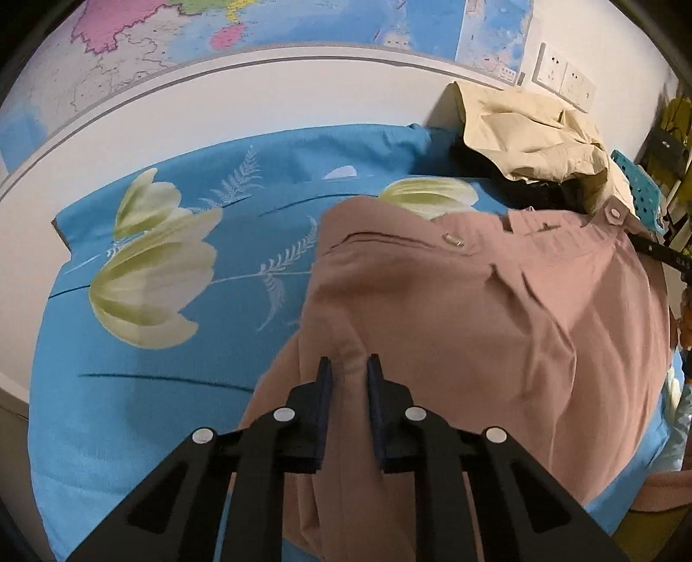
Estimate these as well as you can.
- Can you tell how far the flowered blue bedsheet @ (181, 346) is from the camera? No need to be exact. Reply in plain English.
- It's roughly 16 centimeters from the lens.
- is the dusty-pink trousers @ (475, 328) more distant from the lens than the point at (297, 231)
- no
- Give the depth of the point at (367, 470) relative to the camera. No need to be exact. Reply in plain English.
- 9 centimeters or so.
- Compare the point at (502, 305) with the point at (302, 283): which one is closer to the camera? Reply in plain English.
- The closer one is the point at (502, 305).
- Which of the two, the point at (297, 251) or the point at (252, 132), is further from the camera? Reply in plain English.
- That would be the point at (252, 132).
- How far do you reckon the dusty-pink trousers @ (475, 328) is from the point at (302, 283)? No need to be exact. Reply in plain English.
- Looks like 12 centimeters.
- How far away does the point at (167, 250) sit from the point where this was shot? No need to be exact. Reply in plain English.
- About 20 centimeters from the camera.
